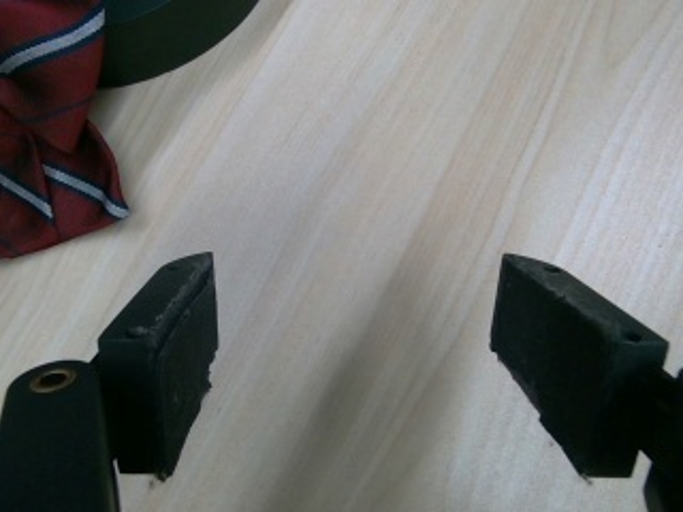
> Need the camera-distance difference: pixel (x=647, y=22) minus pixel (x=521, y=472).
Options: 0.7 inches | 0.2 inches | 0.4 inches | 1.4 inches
1.4 inches
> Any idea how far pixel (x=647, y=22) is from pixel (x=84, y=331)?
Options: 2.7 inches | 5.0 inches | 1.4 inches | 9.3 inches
9.3 inches
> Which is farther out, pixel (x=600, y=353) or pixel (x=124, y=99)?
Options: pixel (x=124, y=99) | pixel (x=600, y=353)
pixel (x=124, y=99)
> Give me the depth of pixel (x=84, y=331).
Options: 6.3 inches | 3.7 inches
6.3 inches
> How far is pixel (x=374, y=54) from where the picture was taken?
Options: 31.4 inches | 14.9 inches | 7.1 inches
7.1 inches
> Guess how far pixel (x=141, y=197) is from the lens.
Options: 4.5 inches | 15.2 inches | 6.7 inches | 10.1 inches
6.7 inches
